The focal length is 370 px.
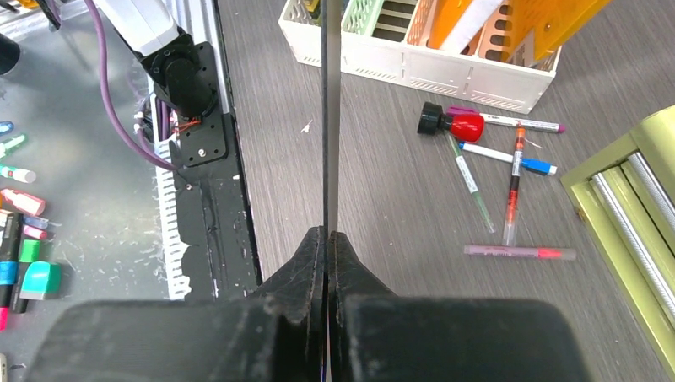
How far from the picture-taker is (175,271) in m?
0.498

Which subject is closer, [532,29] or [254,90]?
[532,29]

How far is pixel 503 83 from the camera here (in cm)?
42.0

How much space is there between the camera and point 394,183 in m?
0.474

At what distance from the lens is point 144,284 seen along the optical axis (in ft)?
1.646

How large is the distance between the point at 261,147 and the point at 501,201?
1.076 ft

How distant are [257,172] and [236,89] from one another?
0.140 metres

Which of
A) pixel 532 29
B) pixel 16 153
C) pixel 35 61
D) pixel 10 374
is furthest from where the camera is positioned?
pixel 35 61

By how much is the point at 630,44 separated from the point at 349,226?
422mm

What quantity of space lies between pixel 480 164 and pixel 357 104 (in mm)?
182

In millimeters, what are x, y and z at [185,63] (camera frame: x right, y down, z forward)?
(-183, -153, 435)

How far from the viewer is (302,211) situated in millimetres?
488

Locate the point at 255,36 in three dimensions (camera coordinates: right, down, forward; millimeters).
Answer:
(-129, -242, 571)

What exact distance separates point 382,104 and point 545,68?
0.644ft

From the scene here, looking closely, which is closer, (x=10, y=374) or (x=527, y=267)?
(x=527, y=267)

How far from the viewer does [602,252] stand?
1.323ft

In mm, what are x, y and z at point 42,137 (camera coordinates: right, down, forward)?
(-491, -90, 597)

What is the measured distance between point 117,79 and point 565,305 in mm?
721

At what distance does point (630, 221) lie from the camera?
346 millimetres

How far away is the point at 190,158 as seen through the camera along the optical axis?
0.529 meters

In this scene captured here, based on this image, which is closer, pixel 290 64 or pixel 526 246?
pixel 526 246

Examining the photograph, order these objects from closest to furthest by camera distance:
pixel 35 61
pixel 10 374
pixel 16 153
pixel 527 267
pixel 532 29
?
pixel 532 29, pixel 527 267, pixel 10 374, pixel 16 153, pixel 35 61

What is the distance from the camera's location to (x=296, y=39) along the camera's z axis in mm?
486
